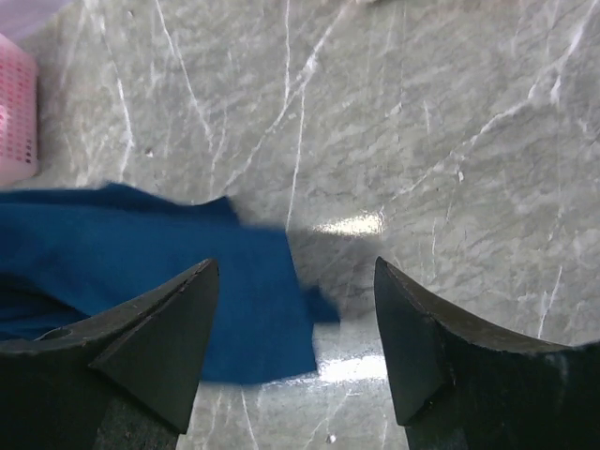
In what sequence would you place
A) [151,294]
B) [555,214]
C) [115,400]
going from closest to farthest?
[115,400]
[151,294]
[555,214]

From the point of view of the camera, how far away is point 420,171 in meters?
0.320

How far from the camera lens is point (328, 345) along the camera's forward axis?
13.68 inches

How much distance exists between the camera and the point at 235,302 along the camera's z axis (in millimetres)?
374

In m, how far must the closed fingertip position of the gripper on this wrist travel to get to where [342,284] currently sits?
0.203

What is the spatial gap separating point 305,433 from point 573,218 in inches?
11.73

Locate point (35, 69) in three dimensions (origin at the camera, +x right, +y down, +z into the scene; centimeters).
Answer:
(-42.6, -24.0, 57.0)

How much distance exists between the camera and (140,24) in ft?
1.592

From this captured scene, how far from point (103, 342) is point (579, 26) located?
363mm

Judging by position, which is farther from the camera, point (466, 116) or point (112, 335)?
point (466, 116)

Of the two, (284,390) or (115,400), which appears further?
(284,390)

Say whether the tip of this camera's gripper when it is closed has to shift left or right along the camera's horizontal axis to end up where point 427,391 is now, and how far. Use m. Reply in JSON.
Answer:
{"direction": "right", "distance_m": 0.032}

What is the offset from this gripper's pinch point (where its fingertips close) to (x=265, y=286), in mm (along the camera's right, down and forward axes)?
(-37, 45, 221)

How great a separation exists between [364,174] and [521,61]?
15.4cm

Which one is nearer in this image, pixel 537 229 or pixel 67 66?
pixel 537 229

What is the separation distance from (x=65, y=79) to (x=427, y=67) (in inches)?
20.79

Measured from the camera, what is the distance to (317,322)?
35.3cm

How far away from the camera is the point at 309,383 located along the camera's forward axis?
353 millimetres

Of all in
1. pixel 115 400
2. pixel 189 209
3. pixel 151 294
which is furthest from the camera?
pixel 189 209

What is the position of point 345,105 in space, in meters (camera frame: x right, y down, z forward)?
(0.036, -0.113, 0.354)

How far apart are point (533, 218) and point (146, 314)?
0.288 m

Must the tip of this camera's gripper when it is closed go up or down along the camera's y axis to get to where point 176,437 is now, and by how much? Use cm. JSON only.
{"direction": "down", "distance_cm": 4.4}

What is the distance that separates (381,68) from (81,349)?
33.9 cm

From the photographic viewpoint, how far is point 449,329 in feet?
0.260

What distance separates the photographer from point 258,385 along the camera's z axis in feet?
1.236

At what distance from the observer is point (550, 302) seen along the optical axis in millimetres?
274

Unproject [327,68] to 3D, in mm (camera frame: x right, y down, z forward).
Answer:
(20, -153, 364)
